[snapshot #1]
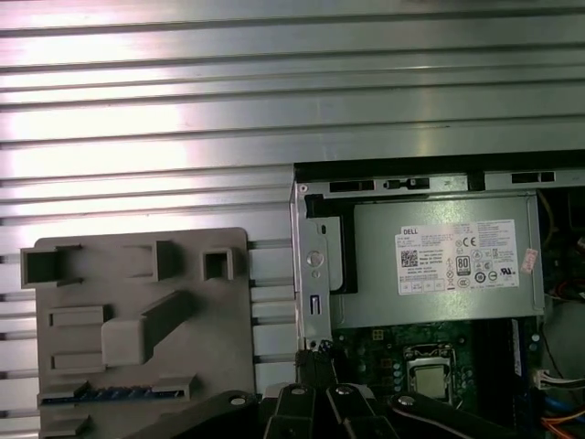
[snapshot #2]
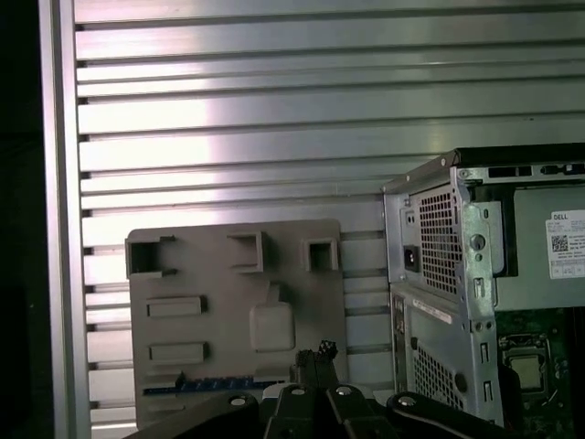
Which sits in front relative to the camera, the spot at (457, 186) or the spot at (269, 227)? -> the spot at (457, 186)
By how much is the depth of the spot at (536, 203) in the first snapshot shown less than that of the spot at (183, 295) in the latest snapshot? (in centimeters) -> 14.2 cm
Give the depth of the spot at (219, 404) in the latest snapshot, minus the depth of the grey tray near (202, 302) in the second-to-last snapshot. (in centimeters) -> -26.8 cm
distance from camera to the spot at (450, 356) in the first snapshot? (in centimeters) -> 36.1 cm
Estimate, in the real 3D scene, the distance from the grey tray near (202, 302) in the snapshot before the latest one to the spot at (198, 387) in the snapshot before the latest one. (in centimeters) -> 8.6 cm
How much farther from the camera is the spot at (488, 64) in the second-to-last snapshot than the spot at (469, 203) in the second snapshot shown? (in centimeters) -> 18.0 cm
